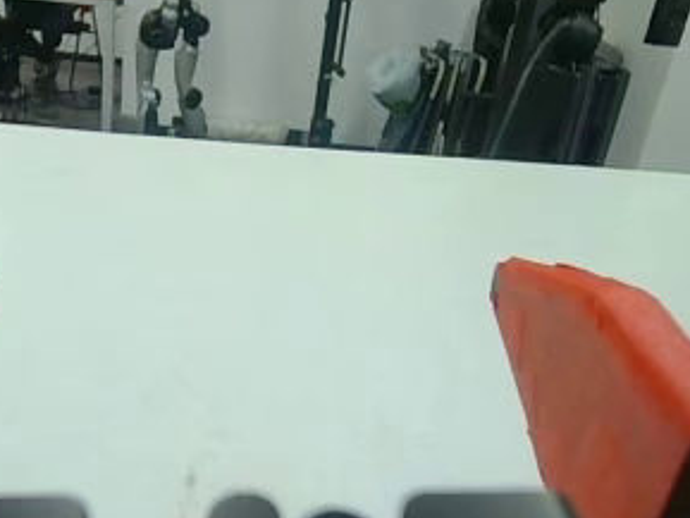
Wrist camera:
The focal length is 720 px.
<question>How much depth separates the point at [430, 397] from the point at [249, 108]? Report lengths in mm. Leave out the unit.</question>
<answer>2660</answer>
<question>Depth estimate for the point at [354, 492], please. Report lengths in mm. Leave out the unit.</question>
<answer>217</answer>
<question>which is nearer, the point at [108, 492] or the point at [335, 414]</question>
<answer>point at [108, 492]</answer>
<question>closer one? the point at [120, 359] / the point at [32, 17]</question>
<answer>point at [120, 359]</answer>
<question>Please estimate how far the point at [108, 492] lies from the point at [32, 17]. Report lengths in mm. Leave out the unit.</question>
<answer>3365</answer>
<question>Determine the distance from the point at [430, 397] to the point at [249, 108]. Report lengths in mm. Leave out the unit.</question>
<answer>2771</answer>
